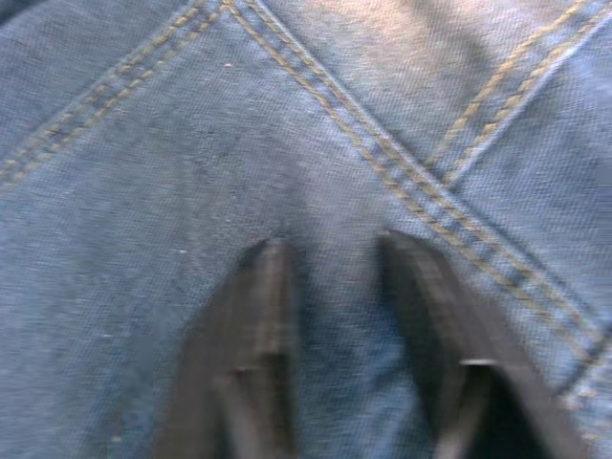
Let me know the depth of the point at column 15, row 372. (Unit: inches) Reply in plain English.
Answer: It's roughly 3.5 inches from the lens.
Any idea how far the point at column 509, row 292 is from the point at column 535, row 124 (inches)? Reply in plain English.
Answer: About 1.8 inches.
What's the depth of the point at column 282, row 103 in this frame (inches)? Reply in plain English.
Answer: 4.4 inches or so.
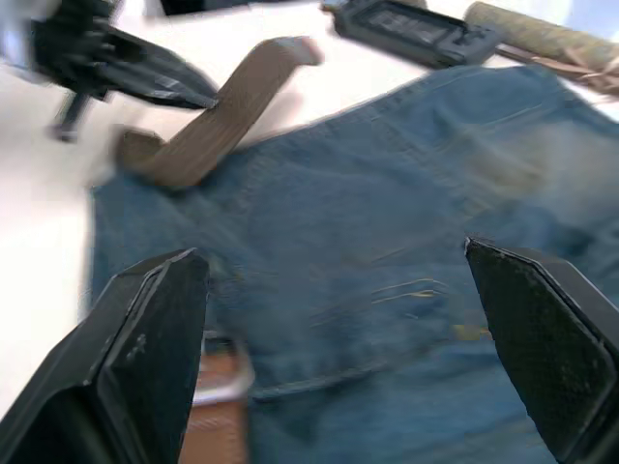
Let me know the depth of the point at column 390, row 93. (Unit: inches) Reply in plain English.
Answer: It's roughly 14.4 inches from the lens.
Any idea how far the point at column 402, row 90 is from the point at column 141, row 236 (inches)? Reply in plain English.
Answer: About 10.9 inches.
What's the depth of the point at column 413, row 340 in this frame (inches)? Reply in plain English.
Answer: 7.5 inches or so.
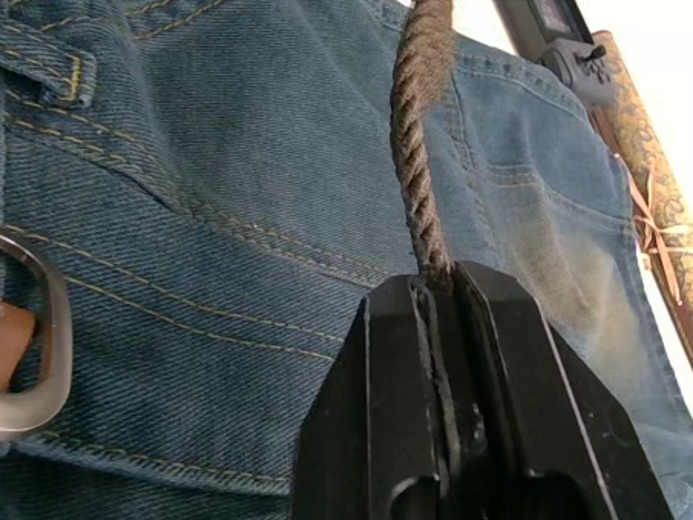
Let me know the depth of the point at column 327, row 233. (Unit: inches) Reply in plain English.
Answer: It's roughly 7.2 inches from the lens.
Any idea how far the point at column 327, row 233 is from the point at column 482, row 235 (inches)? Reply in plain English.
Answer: About 4.1 inches.
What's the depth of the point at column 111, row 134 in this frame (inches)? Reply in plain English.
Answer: 5.4 inches or so.
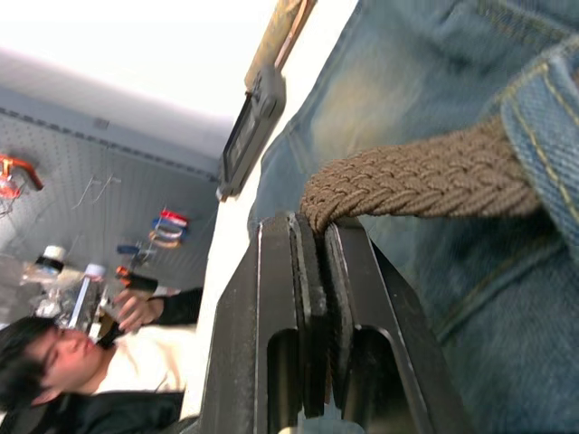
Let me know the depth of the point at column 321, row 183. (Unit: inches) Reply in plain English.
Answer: It's roughly 3.2 inches from the lens.
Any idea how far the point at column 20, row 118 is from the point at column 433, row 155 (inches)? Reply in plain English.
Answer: About 38.9 inches.
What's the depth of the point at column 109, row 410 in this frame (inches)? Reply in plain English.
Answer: 35.1 inches or so.
